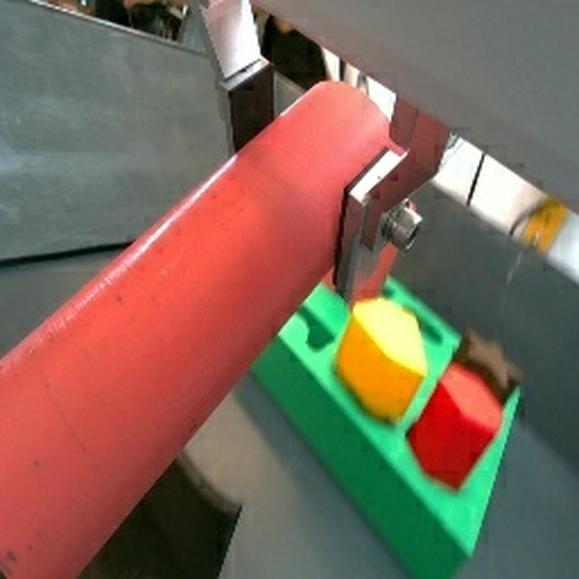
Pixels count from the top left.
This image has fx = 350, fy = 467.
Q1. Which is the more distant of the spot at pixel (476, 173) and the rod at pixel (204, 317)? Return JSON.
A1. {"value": "spot at pixel (476, 173)"}

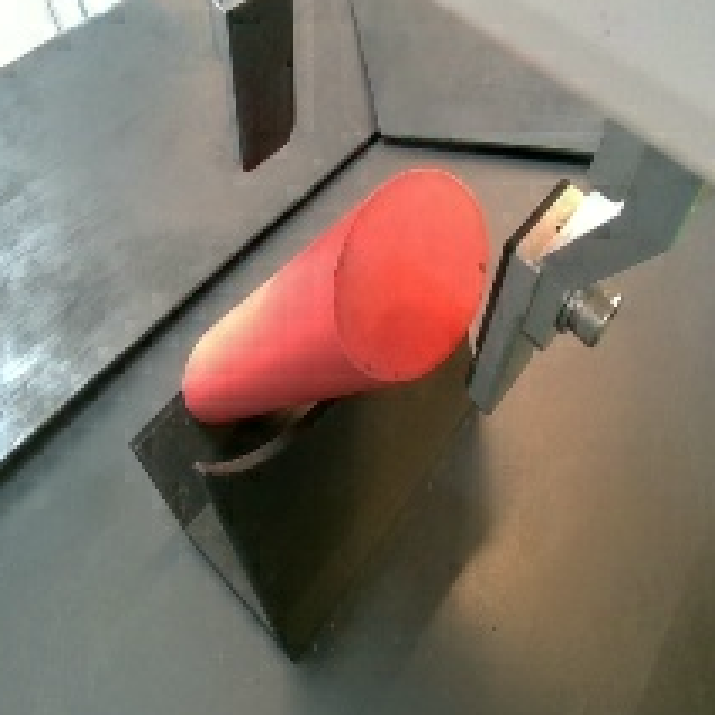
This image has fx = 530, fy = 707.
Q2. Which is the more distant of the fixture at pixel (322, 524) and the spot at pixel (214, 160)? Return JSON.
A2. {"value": "spot at pixel (214, 160)"}

